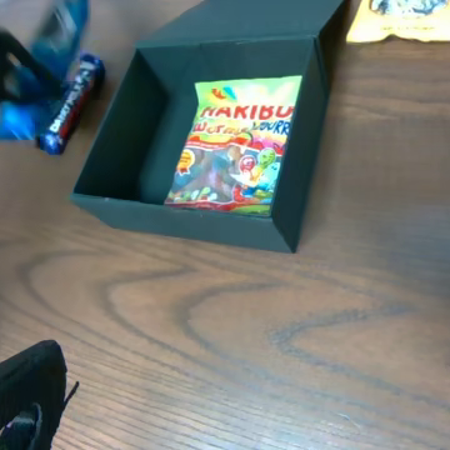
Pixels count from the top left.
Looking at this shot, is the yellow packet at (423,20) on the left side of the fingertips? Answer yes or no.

no

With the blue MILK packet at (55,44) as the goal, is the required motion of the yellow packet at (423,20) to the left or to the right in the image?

left

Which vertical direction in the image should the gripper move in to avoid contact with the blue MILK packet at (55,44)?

down

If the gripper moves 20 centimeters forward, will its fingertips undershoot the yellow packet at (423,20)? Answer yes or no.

yes

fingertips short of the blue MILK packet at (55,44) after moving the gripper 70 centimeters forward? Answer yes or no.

no

